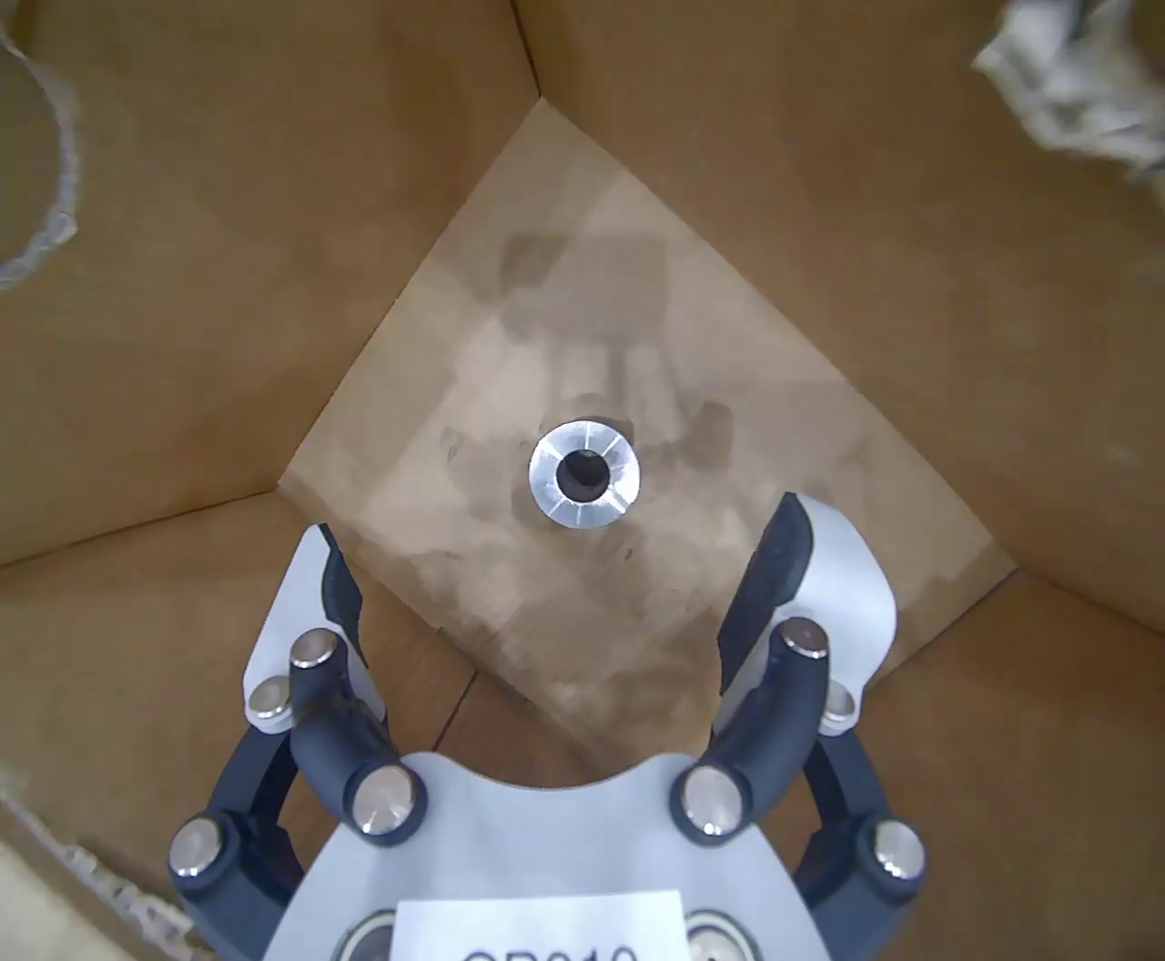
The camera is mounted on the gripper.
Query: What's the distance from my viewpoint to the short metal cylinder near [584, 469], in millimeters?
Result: I'd say 164 millimeters.
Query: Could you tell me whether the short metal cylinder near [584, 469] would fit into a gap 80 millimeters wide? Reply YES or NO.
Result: YES
